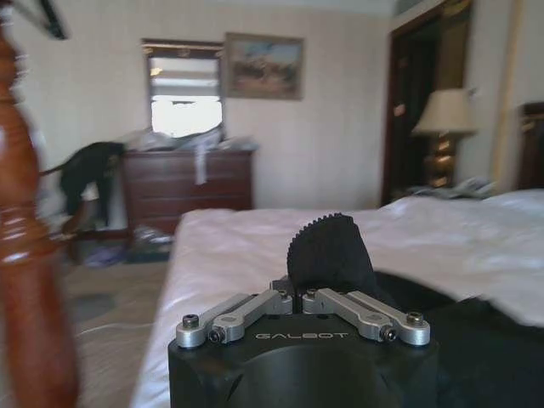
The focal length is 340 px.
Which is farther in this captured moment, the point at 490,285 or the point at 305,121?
the point at 305,121

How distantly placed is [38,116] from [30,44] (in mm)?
605

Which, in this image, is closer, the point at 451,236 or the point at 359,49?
the point at 451,236

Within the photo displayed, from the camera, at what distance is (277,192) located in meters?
3.688

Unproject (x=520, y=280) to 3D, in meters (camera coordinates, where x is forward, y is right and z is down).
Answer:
(0.843, 0.624, 0.183)

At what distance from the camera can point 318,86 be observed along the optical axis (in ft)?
11.710

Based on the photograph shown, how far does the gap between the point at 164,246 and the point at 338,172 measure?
204.5cm

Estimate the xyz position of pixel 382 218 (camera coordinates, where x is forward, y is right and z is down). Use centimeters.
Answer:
(163.2, 53.0, 4.6)

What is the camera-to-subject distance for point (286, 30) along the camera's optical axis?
3387 mm

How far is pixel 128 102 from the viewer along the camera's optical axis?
3.182 metres

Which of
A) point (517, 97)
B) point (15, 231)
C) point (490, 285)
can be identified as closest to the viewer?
point (15, 231)

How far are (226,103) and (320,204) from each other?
1505 millimetres

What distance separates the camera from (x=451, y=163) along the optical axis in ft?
8.312

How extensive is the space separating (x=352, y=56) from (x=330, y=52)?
0.836ft

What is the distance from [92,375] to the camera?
56.22 inches

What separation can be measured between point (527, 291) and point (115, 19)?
3.591 m

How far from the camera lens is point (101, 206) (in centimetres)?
253.5

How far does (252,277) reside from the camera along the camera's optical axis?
866 millimetres

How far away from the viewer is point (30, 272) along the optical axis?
0.465 m

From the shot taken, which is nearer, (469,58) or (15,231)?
(15,231)

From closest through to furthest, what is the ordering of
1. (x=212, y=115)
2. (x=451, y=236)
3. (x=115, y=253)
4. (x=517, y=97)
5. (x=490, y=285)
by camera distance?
(x=490, y=285) → (x=451, y=236) → (x=517, y=97) → (x=115, y=253) → (x=212, y=115)

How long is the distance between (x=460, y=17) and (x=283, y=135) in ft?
5.973

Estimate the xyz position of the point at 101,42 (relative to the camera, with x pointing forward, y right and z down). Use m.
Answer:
(3.038, -1.577, -1.524)
